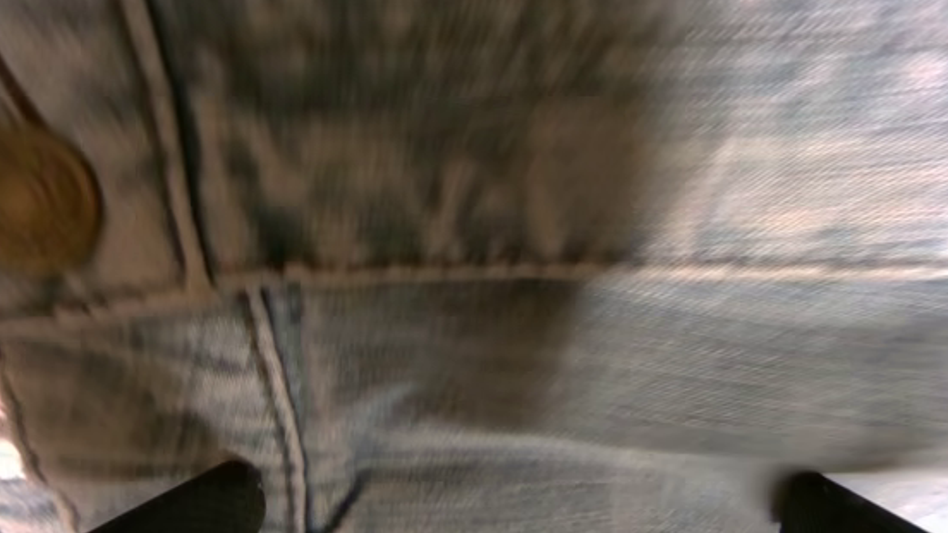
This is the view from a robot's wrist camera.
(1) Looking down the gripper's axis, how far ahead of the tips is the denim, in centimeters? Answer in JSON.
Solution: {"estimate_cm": 1.1}
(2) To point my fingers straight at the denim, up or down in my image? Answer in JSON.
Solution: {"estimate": "up"}
